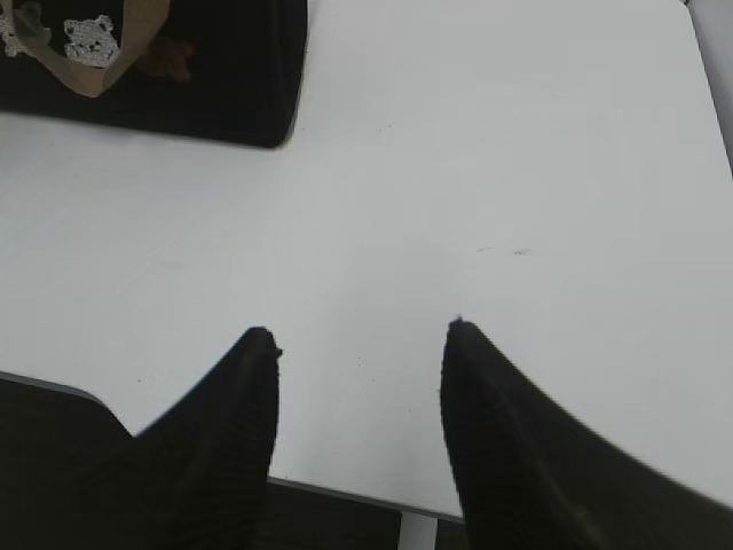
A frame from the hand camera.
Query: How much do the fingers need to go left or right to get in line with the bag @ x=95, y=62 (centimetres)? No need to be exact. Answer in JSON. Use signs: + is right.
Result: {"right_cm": -17}
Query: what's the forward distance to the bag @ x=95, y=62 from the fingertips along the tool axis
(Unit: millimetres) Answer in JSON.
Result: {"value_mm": 292}
